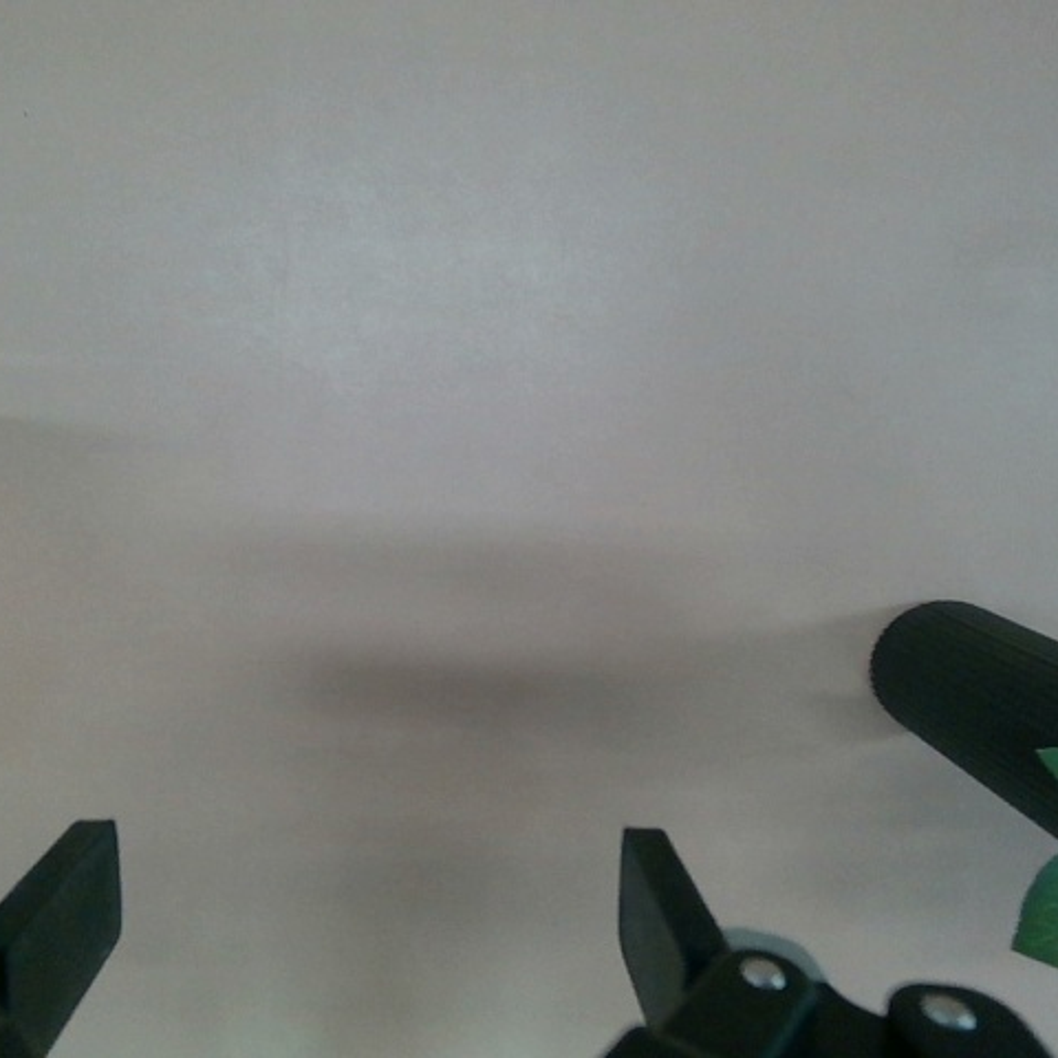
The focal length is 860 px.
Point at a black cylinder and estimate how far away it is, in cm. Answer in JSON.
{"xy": [979, 684], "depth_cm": 47.4}
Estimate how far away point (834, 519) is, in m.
0.564
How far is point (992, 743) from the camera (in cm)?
45.2
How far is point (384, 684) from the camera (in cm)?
58.2
